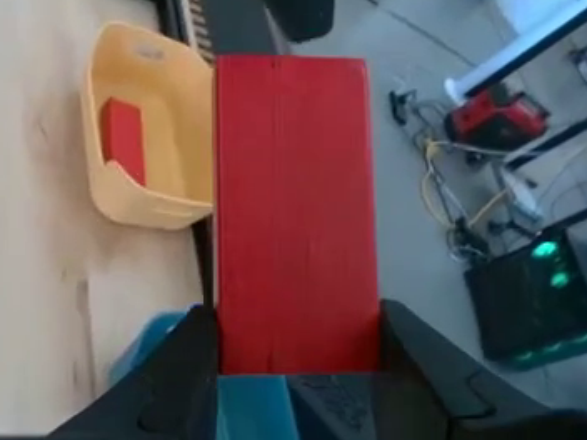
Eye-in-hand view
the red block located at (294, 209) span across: 3cm.
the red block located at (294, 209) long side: 6cm.
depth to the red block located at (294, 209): 10cm.
